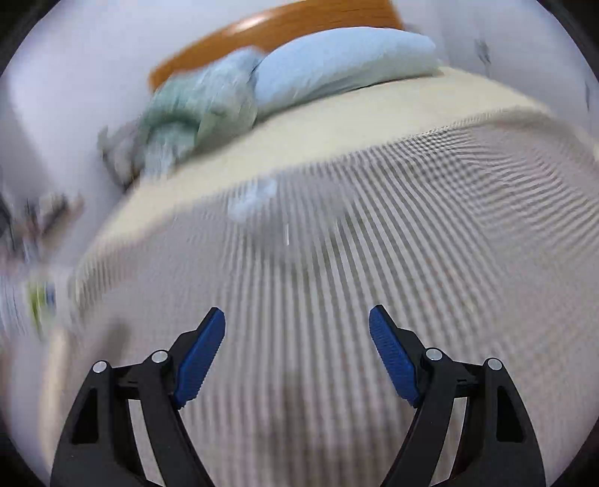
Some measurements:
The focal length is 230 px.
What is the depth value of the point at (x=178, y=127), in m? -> Roughly 0.626 meters
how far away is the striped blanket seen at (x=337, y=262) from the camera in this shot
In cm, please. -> Roughly 23.5 centimeters
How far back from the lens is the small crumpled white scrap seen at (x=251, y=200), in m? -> Roughly 0.372 meters
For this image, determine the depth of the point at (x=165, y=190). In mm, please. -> Roughly 612 millimeters
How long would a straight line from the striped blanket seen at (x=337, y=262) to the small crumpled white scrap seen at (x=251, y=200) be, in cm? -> Roughly 20.4 centimeters
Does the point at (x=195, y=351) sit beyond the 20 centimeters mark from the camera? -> No
